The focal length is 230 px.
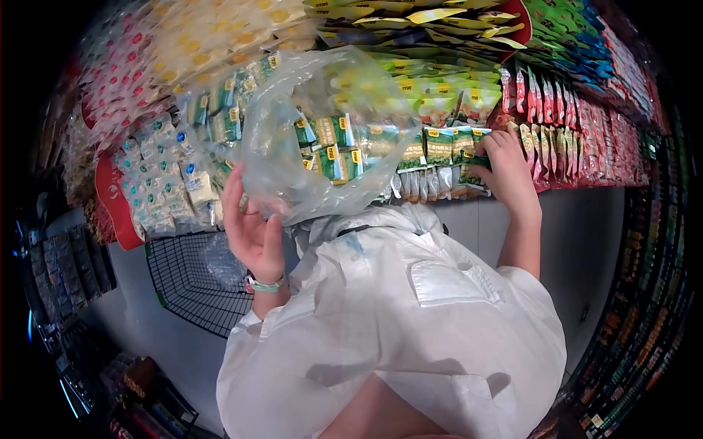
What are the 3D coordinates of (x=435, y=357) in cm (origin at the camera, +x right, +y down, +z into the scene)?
(6.6, 10.8, 16.5)

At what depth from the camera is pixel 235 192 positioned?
0.189 meters

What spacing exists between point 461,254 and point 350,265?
15.9 centimetres

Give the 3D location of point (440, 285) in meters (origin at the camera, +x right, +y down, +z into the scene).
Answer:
(0.088, 0.057, 0.226)

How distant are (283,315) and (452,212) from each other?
127.9 centimetres

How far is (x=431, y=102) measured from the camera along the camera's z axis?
0.303 m

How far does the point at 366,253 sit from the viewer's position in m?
0.309

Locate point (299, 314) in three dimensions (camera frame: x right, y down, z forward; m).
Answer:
(-0.067, 0.092, 0.236)

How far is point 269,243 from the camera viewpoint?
23.2cm

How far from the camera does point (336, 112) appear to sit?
32.7cm

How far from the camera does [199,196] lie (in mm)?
352

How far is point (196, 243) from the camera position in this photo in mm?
960

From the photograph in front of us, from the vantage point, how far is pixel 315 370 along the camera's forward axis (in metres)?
0.178

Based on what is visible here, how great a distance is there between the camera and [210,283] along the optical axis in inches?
40.01

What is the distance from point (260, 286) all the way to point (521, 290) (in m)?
0.367

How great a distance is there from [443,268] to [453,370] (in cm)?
12.5
